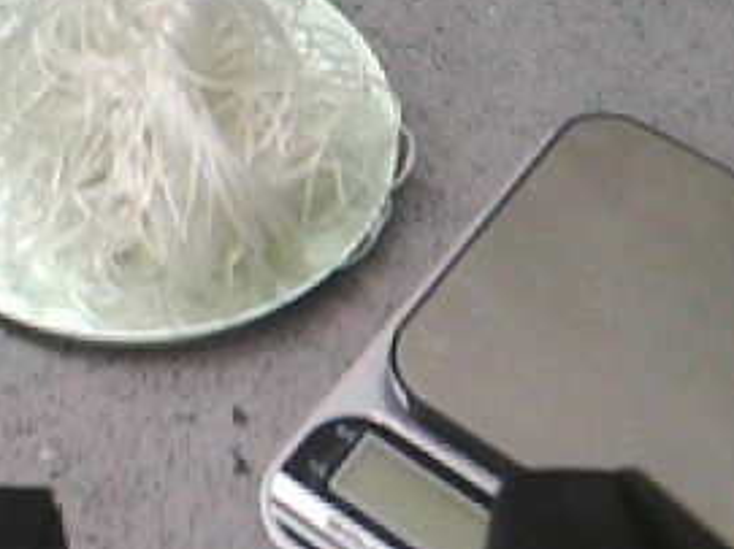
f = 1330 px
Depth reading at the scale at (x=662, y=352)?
About 41.8 cm
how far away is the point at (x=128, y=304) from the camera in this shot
About 42.0 cm
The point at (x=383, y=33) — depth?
About 53.0 cm
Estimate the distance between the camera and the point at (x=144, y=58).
About 40.1 cm
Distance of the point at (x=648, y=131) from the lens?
About 46.7 cm
